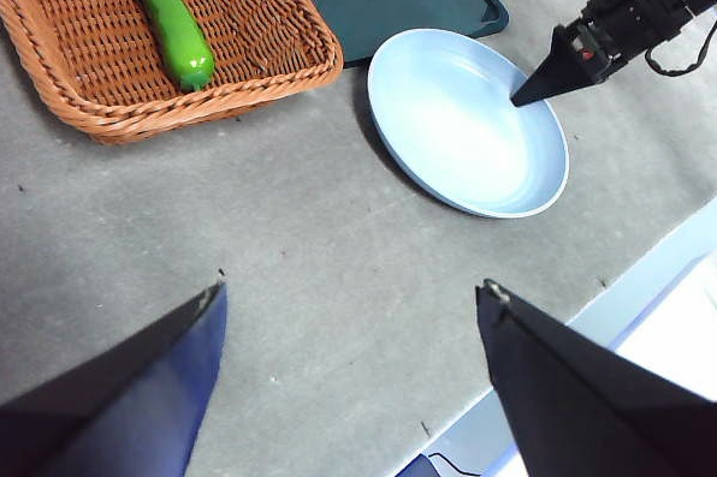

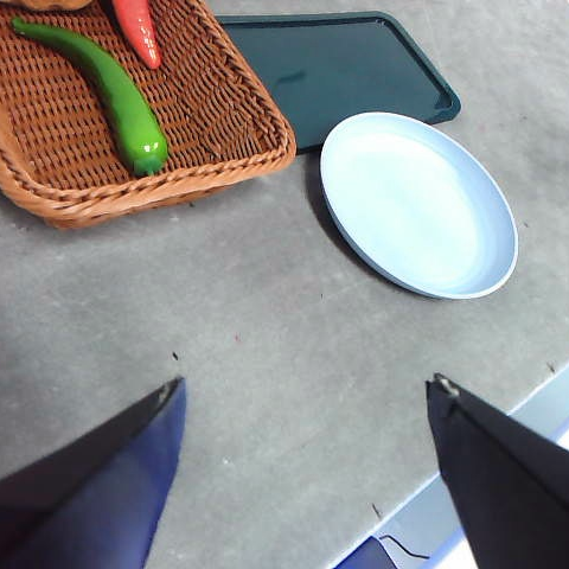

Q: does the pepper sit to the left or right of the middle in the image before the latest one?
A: Left
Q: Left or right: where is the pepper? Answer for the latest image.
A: Left
